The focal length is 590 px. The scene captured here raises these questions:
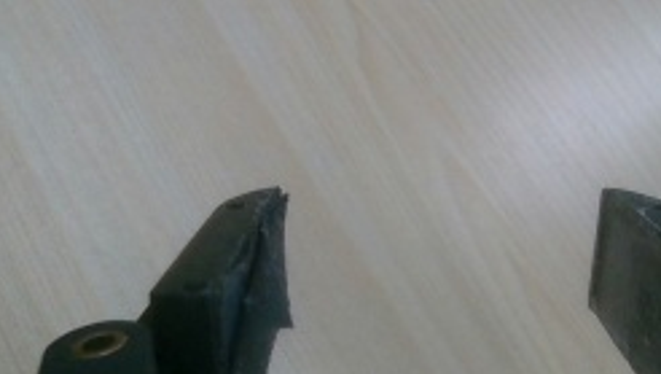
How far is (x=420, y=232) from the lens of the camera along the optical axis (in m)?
0.224

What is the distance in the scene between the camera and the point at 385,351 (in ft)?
0.641

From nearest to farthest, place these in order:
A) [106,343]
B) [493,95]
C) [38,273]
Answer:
[106,343]
[38,273]
[493,95]

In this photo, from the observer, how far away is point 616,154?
29.8 cm

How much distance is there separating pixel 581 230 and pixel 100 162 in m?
0.202

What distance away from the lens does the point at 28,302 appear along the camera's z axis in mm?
163

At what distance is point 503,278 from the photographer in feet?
0.753

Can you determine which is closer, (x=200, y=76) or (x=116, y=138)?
(x=116, y=138)

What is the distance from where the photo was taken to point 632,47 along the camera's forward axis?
358 millimetres

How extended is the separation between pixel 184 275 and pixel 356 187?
5.96 inches

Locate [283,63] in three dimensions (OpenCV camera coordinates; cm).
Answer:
(-1.8, -4.9, 23.6)

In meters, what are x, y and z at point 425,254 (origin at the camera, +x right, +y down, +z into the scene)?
(0.037, 0.026, 0.220)

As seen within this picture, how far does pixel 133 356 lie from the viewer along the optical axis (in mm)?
65

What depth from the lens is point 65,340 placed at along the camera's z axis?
2.73 inches

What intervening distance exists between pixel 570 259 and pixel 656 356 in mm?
179

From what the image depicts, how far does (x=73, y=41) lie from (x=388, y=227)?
0.126 m

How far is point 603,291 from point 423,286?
112mm

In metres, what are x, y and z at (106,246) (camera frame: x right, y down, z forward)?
(-0.065, 0.017, 0.177)

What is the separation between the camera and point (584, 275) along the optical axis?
24.8 centimetres

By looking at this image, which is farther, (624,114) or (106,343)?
(624,114)

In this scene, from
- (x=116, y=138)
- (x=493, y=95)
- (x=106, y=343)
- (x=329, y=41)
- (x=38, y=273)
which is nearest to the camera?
(x=106, y=343)

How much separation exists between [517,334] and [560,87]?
0.492 feet

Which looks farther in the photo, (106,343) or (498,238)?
(498,238)
